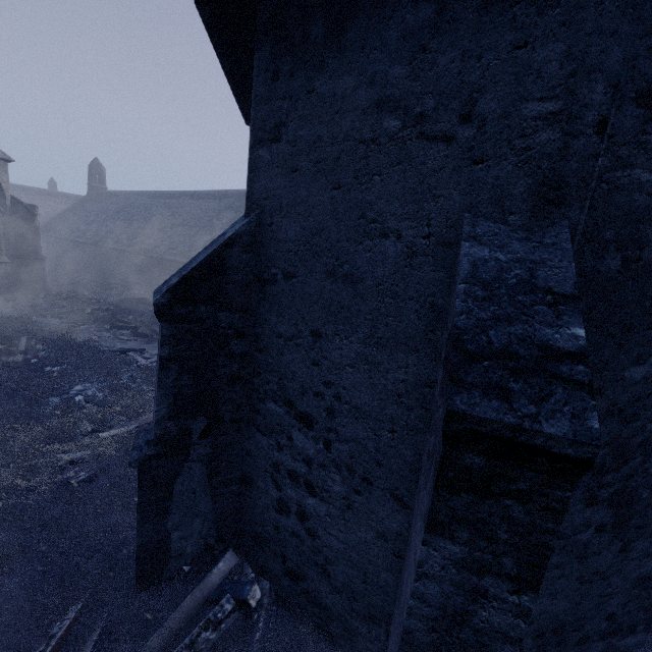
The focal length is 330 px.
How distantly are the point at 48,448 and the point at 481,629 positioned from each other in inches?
313

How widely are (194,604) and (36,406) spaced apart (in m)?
6.92

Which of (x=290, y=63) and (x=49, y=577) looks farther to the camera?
(x=49, y=577)

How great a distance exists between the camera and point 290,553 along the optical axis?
4086 mm

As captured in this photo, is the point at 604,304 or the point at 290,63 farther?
the point at 290,63

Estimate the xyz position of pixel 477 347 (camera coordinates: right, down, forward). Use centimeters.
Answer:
(86, 12, 186)

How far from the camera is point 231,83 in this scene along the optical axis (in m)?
5.13

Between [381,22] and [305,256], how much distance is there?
203cm

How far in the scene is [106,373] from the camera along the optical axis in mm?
10109

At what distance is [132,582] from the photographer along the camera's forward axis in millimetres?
4273

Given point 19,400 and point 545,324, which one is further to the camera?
point 19,400

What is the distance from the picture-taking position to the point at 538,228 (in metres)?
2.26

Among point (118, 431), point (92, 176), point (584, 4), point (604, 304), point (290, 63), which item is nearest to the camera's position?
point (584, 4)

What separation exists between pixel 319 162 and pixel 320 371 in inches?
82.9

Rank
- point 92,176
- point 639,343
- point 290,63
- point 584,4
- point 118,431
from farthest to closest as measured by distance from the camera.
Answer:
point 92,176 → point 118,431 → point 290,63 → point 639,343 → point 584,4

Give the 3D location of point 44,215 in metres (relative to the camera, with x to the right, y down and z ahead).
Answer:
(-41.83, -16.41, 48.41)

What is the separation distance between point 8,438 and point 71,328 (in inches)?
328

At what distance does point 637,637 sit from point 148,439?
6.51m

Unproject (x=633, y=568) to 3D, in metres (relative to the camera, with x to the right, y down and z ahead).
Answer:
(3.42, 2.71, 3.63)

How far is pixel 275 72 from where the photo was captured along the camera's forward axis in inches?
133

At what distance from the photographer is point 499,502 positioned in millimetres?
1762

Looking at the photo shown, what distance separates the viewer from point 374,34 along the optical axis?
2734 millimetres

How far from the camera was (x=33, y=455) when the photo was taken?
620cm
